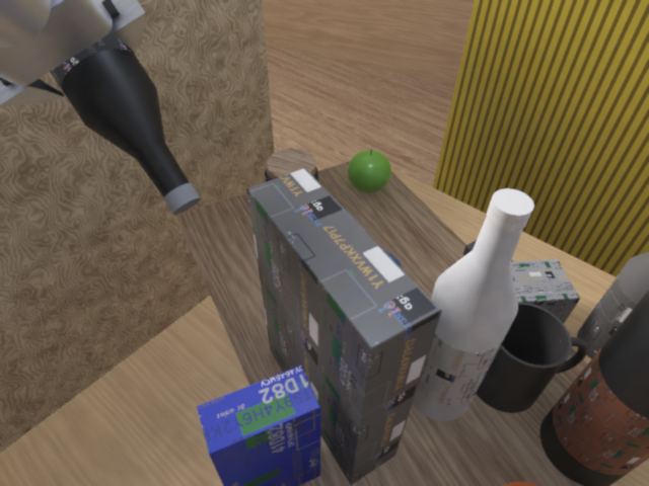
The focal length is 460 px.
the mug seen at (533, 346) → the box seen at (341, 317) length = 34.6 centimetres
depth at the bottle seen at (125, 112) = 41.9 centimetres
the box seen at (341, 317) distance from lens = 31.9 centimetres
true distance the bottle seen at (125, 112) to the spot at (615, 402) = 50.0 centimetres
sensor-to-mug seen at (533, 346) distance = 55.6 centimetres
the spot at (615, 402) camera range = 39.6 centimetres
